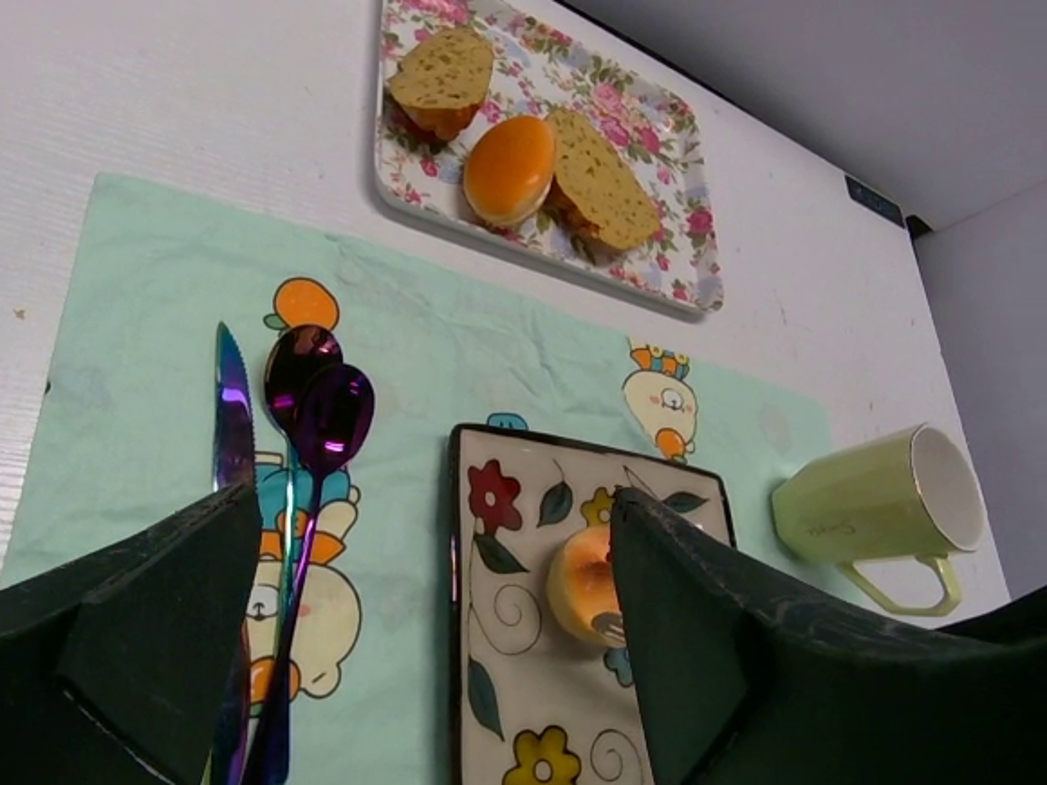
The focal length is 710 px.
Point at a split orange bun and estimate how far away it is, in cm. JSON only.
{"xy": [509, 170], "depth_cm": 42.6}
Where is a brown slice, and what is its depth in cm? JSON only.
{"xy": [441, 82], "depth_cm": 43.4}
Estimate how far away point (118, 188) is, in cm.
34.2
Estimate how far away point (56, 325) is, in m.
0.31
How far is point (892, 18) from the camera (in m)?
0.61
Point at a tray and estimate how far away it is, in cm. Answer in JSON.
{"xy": [546, 71], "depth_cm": 54.3}
